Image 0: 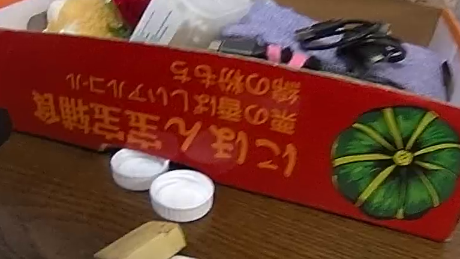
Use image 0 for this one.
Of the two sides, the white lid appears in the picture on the left.
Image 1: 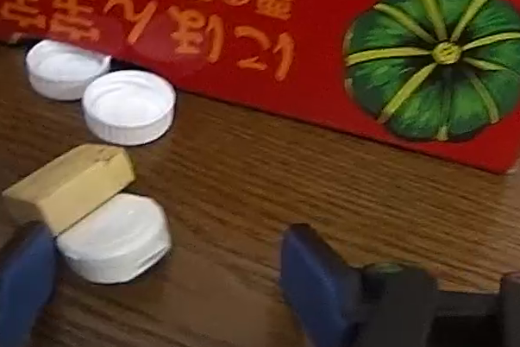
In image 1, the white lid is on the left.
